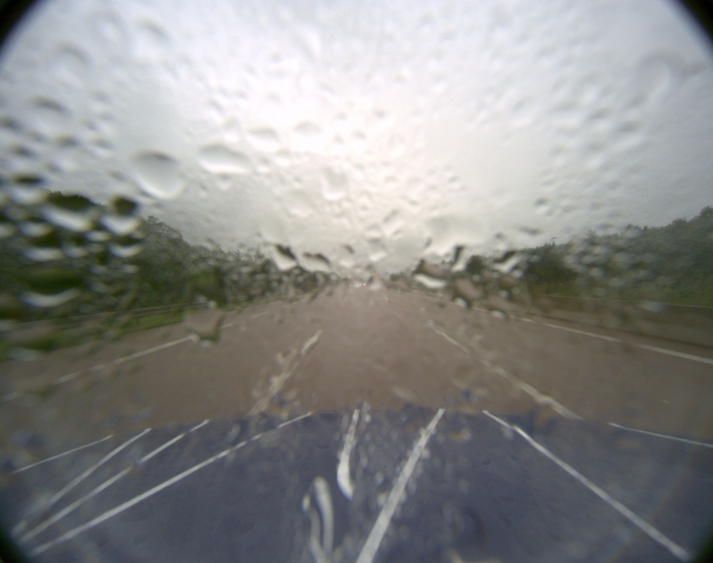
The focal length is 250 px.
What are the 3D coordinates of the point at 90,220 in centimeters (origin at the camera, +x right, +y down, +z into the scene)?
(-2803, -669, 2622)

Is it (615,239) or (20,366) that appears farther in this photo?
(615,239)

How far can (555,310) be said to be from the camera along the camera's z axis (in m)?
9.00

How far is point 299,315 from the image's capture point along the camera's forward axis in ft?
42.9

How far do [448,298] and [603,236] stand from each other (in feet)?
202

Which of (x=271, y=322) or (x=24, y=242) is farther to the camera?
(x=24, y=242)

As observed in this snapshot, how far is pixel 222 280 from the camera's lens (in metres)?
56.1

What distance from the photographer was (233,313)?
48.6ft

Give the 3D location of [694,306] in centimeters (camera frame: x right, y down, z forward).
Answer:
(861, 56, 640)

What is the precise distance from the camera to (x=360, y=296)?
2762cm

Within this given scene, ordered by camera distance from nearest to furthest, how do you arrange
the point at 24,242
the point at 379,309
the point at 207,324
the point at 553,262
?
the point at 207,324
the point at 379,309
the point at 24,242
the point at 553,262

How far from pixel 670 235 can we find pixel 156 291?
8435cm

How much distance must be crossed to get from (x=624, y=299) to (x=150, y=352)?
1297 cm

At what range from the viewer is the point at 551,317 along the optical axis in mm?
8994

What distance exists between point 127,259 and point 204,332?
2646cm

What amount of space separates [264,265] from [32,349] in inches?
2296

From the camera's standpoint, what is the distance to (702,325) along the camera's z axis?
518cm

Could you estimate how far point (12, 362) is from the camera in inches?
228

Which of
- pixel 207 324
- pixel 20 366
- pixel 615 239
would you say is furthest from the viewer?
pixel 615 239

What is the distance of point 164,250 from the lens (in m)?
34.5

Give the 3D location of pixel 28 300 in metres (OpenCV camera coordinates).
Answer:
(-22.30, 1.06, 16.93)

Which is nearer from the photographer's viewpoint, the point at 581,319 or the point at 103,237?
the point at 581,319

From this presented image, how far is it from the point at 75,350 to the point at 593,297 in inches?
613
